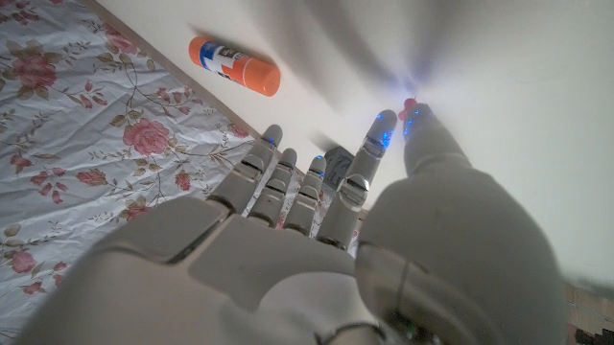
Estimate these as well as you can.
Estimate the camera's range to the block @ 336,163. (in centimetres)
It's roughly 28.8 centimetres from the lens.
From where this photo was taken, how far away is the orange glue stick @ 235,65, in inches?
Approximately 8.0 inches.
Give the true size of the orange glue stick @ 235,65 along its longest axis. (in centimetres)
That's around 10.3 centimetres.
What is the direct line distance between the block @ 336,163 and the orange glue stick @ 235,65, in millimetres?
Best guess: 157 millimetres.
